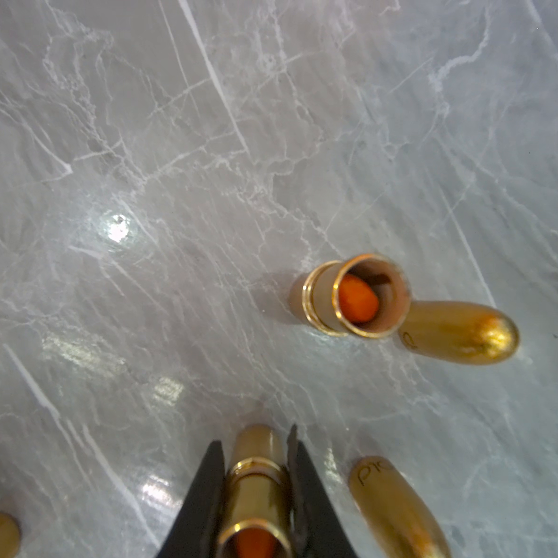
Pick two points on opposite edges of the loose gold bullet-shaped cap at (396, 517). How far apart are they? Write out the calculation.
True size ~ 1.8 cm
Edge pixels: (372, 532), (423, 502)
Size in pixels = sqrt((423 - 372)**2 + (532 - 502)**2) = 59 px
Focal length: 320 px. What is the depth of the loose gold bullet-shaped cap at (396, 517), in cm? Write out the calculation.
Depth = focal length * true size / size in pixels = 320 * 1.8 / 59 = 9.8 cm
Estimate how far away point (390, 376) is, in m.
0.121
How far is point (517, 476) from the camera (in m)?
0.119
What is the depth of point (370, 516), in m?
0.101
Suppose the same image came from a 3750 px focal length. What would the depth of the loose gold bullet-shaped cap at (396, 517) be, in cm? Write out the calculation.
Depth = focal length * true size / size in pixels = 3750 * 1.8 / 59 = 114.4 cm
